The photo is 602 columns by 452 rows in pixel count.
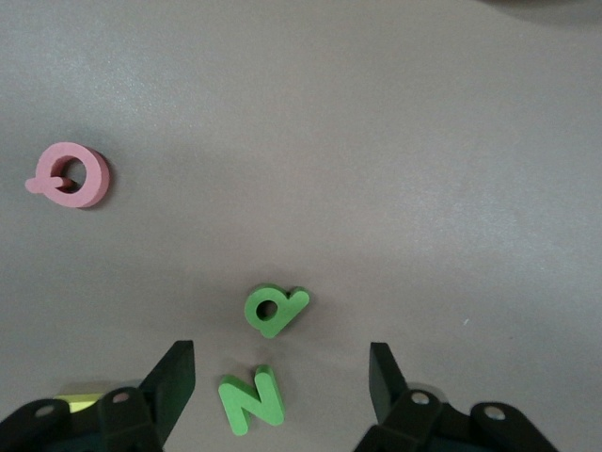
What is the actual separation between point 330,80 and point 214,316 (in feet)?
0.451

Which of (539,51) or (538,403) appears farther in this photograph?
(538,403)

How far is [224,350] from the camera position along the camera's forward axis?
19.9cm

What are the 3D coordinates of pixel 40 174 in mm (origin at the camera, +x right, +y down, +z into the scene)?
(-131, -27, 179)

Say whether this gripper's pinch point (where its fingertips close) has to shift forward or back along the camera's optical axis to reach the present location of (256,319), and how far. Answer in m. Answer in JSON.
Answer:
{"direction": "forward", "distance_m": 0.024}

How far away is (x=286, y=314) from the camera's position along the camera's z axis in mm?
189

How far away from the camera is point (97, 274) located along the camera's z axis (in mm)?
193

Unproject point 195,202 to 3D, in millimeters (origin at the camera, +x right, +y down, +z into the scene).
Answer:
(-57, -14, 189)

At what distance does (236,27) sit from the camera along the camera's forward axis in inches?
7.07

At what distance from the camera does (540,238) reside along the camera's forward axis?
19.4 cm

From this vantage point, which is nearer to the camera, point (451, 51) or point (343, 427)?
point (451, 51)

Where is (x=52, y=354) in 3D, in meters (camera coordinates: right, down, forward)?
(-0.138, 0.068, 0.198)

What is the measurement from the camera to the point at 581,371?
0.664 feet

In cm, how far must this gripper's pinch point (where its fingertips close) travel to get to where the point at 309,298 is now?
4.3

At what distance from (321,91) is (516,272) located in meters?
0.142

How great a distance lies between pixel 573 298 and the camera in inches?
7.78

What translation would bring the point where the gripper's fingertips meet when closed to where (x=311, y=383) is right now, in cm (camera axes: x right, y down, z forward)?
(1.5, 2.3, 3.8)

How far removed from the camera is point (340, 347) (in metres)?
0.200

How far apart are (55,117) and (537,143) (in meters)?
0.248

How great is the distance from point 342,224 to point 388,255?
2.9cm

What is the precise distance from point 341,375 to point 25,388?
0.575 feet

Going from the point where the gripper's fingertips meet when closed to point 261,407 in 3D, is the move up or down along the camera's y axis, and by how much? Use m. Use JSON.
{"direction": "down", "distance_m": 0.033}

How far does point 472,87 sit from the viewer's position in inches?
7.26

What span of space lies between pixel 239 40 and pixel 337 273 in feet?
0.420
